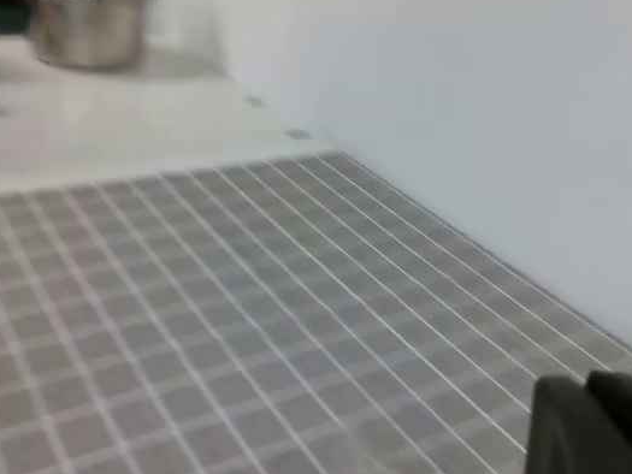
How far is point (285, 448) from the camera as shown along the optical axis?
21.02 inches

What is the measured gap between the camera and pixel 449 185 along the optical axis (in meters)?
0.898

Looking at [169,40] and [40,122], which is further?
[169,40]

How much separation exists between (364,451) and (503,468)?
0.349 feet

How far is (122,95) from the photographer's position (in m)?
1.167

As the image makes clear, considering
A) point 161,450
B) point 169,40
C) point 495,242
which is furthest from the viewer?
point 169,40

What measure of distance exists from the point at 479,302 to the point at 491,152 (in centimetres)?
18.2

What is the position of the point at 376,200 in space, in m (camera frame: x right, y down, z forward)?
(0.077, -0.047, 0.939)

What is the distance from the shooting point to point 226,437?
0.534 metres

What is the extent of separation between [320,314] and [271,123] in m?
0.528

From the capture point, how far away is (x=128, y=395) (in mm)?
559

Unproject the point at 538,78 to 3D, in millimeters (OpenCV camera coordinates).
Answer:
(226, -160, 761)

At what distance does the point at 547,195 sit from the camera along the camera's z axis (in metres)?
0.776

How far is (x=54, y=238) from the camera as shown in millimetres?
748

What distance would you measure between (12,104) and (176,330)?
598 mm

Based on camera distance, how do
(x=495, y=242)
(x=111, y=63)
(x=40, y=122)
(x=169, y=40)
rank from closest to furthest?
(x=495, y=242), (x=40, y=122), (x=111, y=63), (x=169, y=40)

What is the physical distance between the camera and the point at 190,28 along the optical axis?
1.429m

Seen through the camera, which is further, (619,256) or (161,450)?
(619,256)

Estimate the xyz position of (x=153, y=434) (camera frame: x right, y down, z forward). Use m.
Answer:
(-0.118, 0.144, 0.526)

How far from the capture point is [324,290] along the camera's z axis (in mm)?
734

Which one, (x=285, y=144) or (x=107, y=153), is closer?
(x=107, y=153)

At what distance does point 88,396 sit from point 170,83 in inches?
31.29

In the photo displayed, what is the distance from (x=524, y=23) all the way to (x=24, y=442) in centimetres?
60.8
